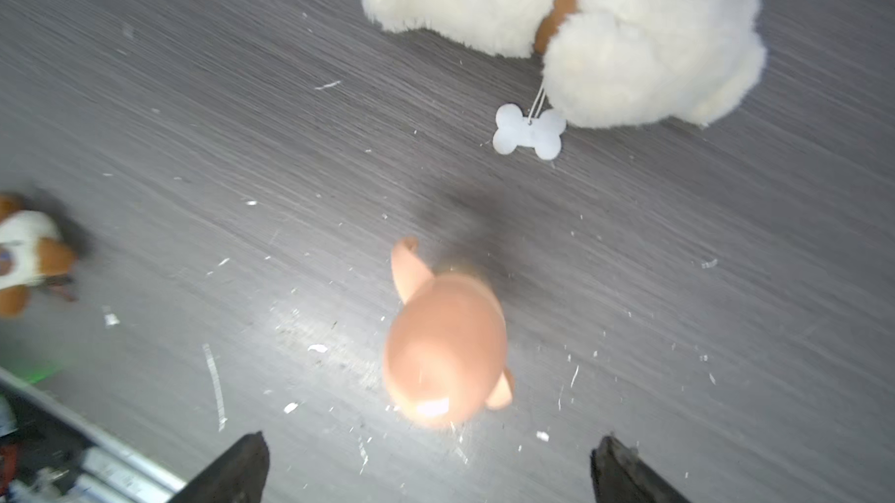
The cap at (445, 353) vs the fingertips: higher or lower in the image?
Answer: Higher
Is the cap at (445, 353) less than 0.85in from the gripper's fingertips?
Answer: No
